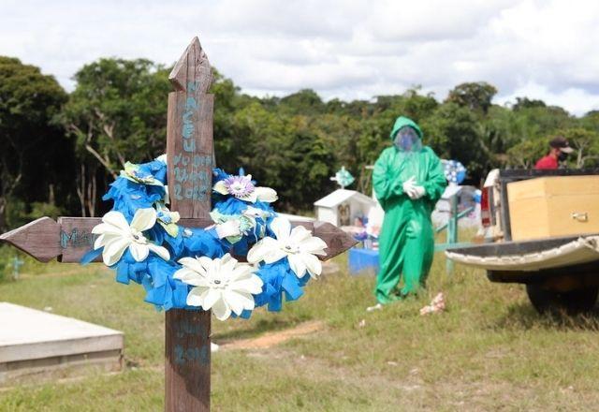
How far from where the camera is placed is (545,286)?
747 cm

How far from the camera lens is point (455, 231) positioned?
12.0m

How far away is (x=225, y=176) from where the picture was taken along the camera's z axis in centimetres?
353

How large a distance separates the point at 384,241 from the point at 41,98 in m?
17.0

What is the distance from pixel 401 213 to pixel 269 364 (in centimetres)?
304

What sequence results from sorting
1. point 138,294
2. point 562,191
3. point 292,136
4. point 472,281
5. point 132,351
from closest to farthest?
1. point 562,191
2. point 132,351
3. point 472,281
4. point 138,294
5. point 292,136

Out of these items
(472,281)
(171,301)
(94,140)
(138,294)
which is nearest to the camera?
(171,301)

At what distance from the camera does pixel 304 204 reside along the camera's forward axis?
29141 millimetres

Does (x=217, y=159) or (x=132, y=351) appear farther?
(x=217, y=159)

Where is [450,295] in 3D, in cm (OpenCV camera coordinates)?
(159, 94, 887)

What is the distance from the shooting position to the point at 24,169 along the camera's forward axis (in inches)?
1014

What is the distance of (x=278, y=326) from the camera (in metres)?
9.55

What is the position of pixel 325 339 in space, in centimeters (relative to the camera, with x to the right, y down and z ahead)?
(24, 125, 790)

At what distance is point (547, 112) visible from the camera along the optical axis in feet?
162

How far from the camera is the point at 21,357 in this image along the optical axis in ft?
20.9

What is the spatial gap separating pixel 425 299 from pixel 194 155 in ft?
19.7

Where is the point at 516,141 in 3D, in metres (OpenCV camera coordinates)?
(10.15, -3.00, 39.59)

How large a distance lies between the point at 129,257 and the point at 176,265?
0.68 ft

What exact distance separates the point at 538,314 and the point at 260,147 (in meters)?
20.2

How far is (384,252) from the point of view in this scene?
31.0 ft

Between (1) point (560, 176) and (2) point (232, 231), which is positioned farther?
(1) point (560, 176)

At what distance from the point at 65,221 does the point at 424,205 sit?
21.8ft

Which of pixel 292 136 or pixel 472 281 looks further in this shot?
pixel 292 136
